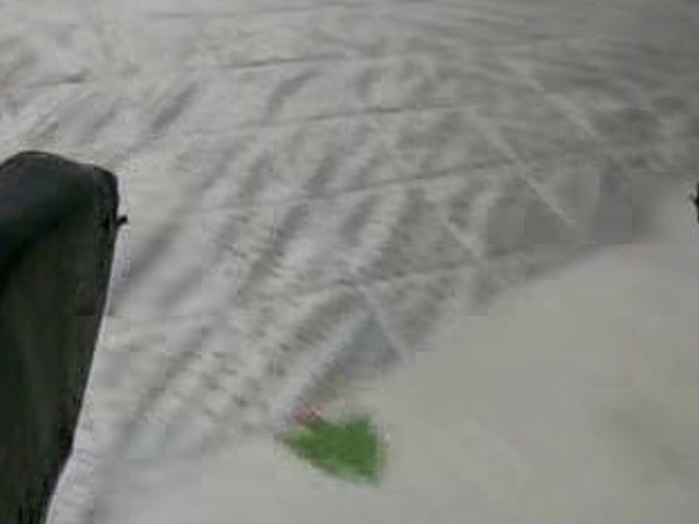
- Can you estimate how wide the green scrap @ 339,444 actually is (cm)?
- around 3.8 centimetres
